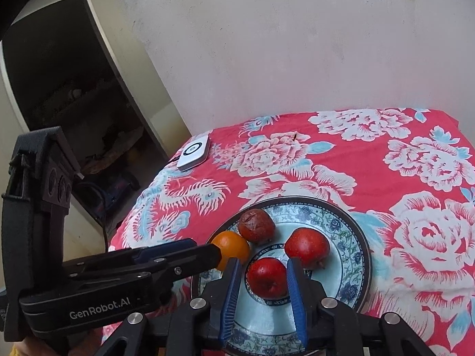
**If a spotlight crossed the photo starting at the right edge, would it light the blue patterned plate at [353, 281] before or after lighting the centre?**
before

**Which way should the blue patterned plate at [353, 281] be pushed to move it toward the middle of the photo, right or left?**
left

